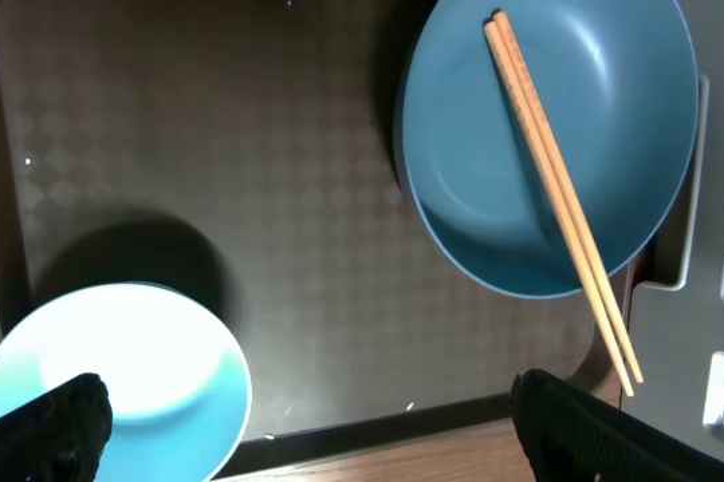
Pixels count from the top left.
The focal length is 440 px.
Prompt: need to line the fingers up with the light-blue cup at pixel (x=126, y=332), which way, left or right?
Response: left

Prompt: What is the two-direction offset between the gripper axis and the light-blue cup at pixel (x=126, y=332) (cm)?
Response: left 10.0 centimeters / down 7.9 centimeters

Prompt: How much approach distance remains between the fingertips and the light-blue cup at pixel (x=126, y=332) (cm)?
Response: 12.3 centimeters

